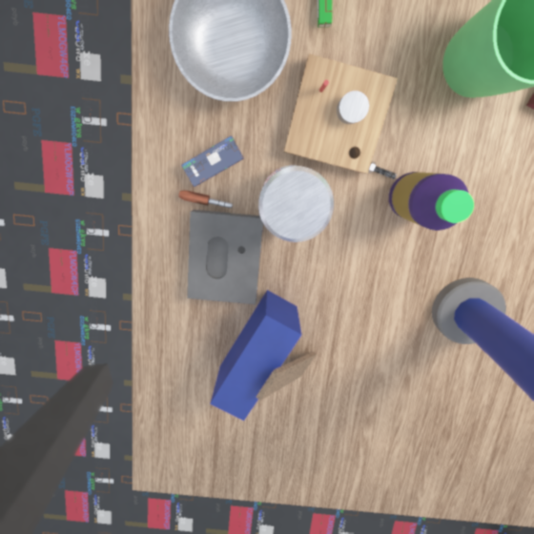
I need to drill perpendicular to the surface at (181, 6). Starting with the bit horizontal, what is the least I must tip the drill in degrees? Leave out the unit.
18
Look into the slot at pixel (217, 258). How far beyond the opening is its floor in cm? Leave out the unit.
0.6
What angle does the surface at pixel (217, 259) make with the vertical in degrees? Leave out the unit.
90
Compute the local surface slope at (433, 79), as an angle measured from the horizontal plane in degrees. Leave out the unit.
0
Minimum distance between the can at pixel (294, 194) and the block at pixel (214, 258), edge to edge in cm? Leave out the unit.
0.6
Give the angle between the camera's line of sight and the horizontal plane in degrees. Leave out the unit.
74
